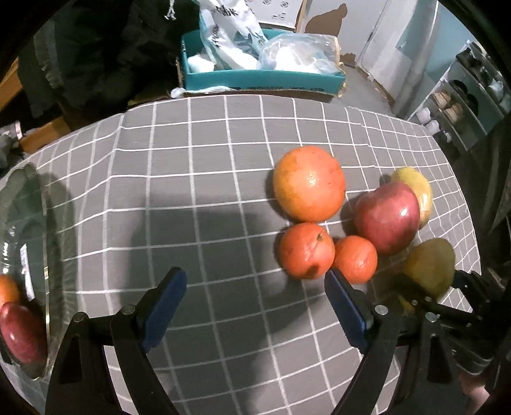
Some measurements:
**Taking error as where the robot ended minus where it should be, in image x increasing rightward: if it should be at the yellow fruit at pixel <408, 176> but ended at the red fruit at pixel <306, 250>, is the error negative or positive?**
Negative

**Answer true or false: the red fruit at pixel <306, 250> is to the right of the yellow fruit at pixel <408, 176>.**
False

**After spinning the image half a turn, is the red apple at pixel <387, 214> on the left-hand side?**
Yes

